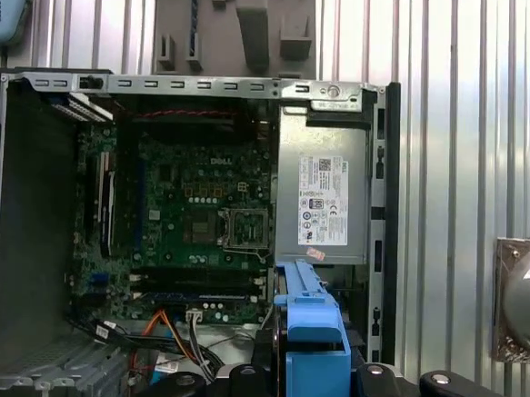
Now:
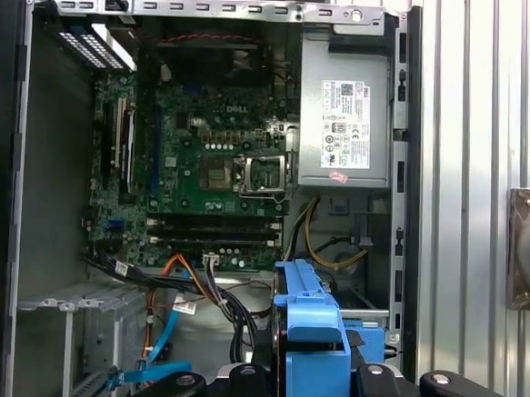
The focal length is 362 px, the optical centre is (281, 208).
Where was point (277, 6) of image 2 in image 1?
[253, 83]
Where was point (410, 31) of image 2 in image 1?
[388, 107]
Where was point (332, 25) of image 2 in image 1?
[309, 101]
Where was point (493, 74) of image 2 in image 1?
[480, 123]
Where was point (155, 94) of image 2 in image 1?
[138, 146]
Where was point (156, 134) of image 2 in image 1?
[139, 188]
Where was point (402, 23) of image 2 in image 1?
[380, 98]
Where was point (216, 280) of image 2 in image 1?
[199, 338]
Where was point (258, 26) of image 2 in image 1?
[235, 100]
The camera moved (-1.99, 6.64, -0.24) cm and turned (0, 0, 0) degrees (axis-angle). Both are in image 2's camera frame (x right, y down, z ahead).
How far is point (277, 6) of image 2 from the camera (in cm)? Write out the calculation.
Same point in image 1: (253, 83)
Lens distortion: small
With the camera's turn undone = (253, 83) rotated by (0, 0, 0) degrees = (253, 83)
Disparity in y = 83 − 6 = 77 px
Pixels from centre = 83 − 208 = -125 px
Depth = (focal length × move down − pixels from centre × move ahead) / disparity = (362 × 6.64 − (-125) × (-0.24)) / 77 = (2403.68 − 30) / 77 = 2373.68 / 77 = 30.8 cm
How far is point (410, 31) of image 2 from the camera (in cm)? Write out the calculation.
Same point in image 1: (388, 107)
Lens distortion: small
With the camera's turn undone = (388, 107) rotated by (0, 0, 0) degrees = (388, 107)
Disparity in y = 107 − 31 = 76 px
Pixels from centre = 107 − 208 = -101 px
Depth = (focal length × move down − pixels from centre × move ahead) / disparity = (362 × 6.64 − (-101) × (-0.24)) / 76 = (2403.68 − 24.24) / 76 = 2379.44 / 76 = 31.3 cm
